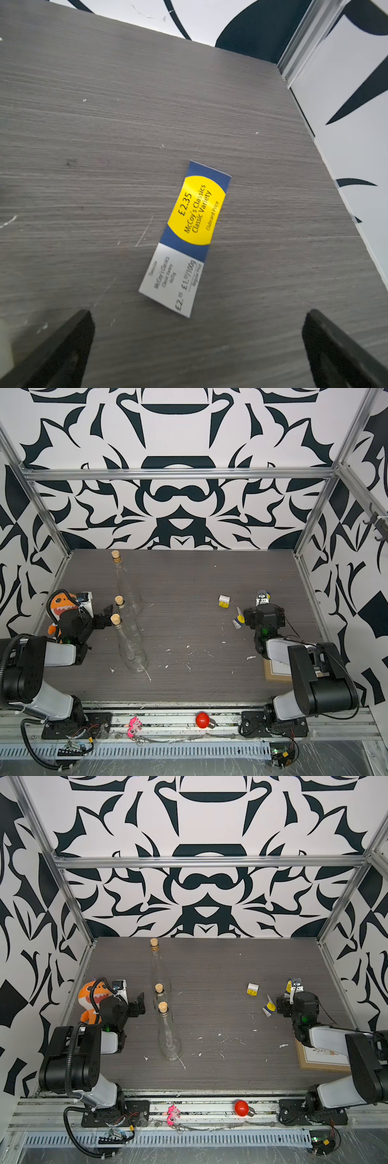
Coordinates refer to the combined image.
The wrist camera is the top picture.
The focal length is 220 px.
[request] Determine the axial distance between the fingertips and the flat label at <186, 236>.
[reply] Approx. 8.3 cm
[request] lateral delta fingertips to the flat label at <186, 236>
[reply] Left: 1.4 cm
